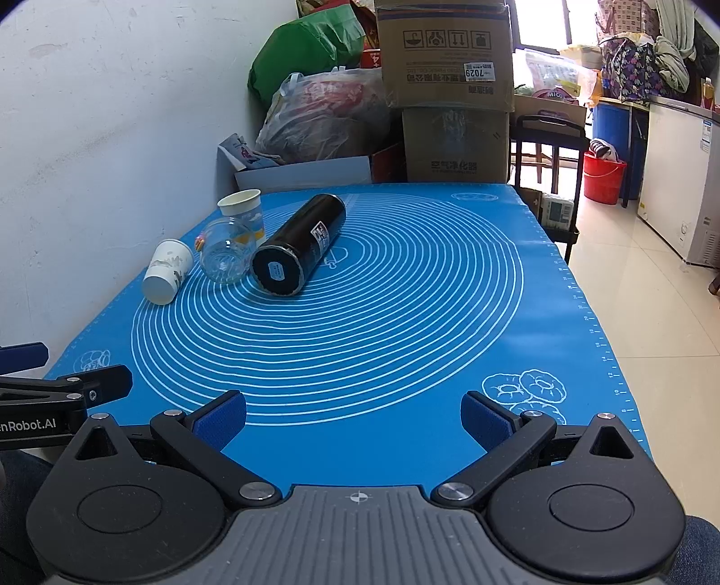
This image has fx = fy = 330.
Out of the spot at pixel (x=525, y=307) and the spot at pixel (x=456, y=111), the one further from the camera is the spot at pixel (x=456, y=111).
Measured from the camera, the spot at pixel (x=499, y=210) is 52.6cm away.
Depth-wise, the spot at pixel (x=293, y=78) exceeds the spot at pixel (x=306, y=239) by 31.1cm.
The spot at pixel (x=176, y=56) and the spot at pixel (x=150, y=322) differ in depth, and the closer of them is the spot at pixel (x=150, y=322).
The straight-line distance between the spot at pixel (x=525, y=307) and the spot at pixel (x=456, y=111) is 53.2cm.
